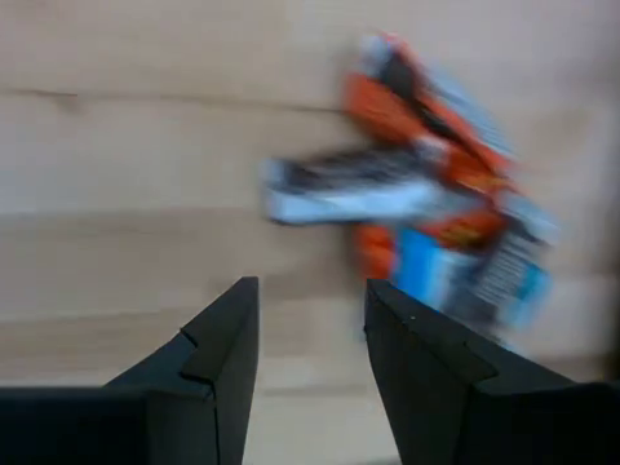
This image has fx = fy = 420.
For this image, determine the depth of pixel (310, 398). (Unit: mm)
205 mm
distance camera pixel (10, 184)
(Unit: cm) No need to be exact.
15 cm
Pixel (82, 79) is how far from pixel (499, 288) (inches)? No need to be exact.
8 in
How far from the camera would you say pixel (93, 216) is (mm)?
161 mm
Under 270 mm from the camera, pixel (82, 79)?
yes
